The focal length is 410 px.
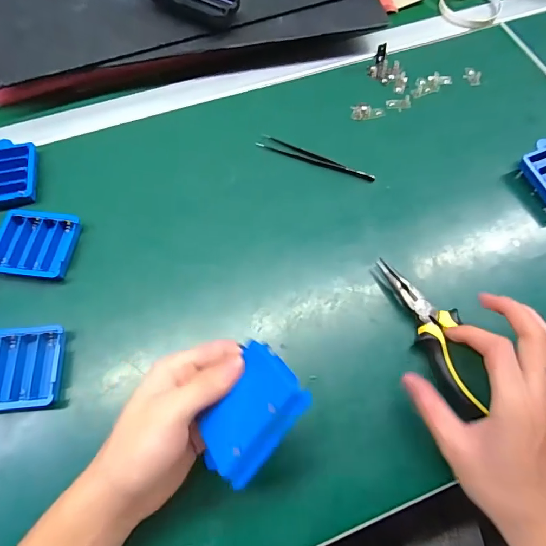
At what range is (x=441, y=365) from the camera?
0.345 m

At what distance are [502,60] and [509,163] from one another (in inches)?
5.86

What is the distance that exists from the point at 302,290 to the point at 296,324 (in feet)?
0.109

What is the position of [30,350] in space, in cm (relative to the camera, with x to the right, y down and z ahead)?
(-20.7, 6.5, 35.8)

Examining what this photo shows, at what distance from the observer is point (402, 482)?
0.328m

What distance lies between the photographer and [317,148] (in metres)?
0.445

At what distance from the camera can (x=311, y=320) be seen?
0.376 metres

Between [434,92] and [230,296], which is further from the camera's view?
[434,92]

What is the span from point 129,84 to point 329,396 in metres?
0.444

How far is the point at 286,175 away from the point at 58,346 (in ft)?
0.883

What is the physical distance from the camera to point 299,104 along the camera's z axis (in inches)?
18.27

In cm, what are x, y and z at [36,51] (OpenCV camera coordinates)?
(-25.6, -24.0, 42.7)

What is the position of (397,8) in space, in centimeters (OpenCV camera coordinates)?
(17.0, -35.8, 52.4)

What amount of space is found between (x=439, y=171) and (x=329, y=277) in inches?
7.31

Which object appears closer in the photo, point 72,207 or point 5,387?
point 5,387

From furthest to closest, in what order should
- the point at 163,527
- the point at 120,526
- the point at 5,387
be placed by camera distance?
the point at 5,387
the point at 163,527
the point at 120,526

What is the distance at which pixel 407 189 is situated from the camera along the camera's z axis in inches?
17.28

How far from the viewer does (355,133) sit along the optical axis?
0.457 m

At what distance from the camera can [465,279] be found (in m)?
0.381

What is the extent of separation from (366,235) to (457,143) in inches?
6.89

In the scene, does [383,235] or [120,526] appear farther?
[383,235]

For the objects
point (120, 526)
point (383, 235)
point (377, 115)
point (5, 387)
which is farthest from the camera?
point (377, 115)

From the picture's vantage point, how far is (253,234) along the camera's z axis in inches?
16.02
